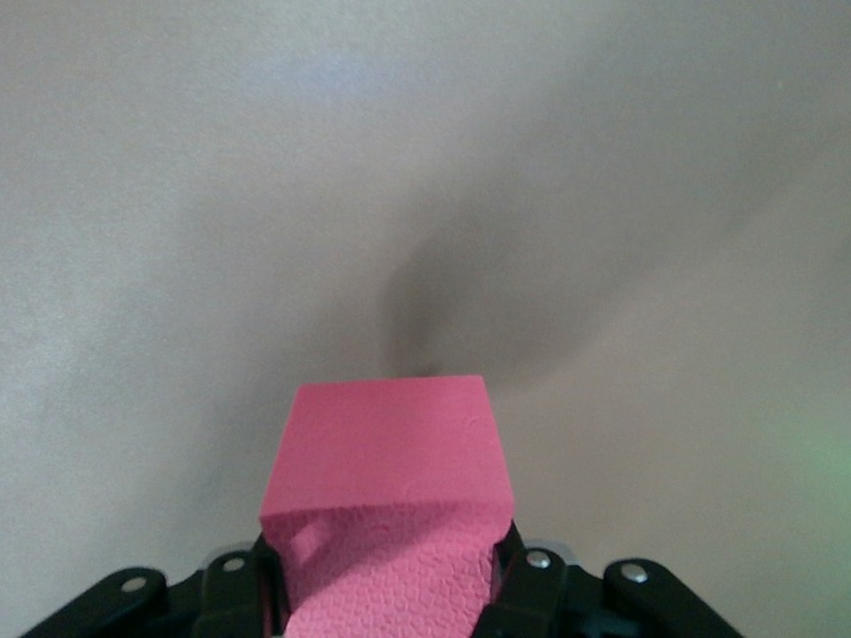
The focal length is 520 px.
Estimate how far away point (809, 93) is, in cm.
20.9
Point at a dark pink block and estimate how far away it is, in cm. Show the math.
Location: (388, 501)
Opposite edges: (262, 507), (512, 507)
Size in pixels = 512 − 262 = 250 px
Real size ≈ 5.8 cm
Depth = focal length × real size / size in pixels = 520 × 5.8 / 250 = 12.1 cm
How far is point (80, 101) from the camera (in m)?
0.172
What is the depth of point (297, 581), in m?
0.125
